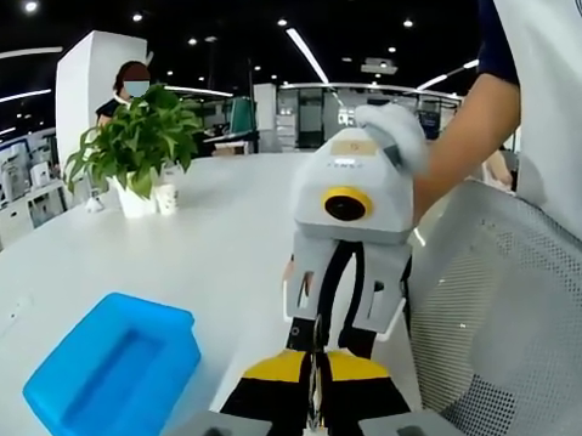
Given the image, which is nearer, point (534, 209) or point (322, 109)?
point (534, 209)

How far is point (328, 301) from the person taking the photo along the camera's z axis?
16.5 cm

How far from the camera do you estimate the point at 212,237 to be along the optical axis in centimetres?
47.6

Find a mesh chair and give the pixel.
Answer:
(527, 332)

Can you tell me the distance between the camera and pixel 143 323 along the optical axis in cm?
22.2

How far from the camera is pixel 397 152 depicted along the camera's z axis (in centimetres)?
13.3

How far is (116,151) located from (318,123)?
16.783ft

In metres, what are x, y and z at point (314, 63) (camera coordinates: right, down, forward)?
(0.395, -3.131, 4.509)

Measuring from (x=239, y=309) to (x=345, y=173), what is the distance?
0.22 metres

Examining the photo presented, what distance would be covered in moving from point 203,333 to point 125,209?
1.798 feet

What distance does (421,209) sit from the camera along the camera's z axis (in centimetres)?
21.8

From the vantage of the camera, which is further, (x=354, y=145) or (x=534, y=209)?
(x=534, y=209)

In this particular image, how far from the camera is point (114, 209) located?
0.72m

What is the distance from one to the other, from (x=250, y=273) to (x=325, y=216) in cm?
23.1

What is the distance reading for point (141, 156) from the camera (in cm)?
52.4

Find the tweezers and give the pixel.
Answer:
(316,396)

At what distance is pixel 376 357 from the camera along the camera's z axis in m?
0.20

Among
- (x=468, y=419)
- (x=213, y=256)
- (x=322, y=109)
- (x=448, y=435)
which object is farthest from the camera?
(x=322, y=109)

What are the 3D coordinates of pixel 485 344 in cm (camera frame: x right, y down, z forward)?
(17.2, 11.1, 15.9)
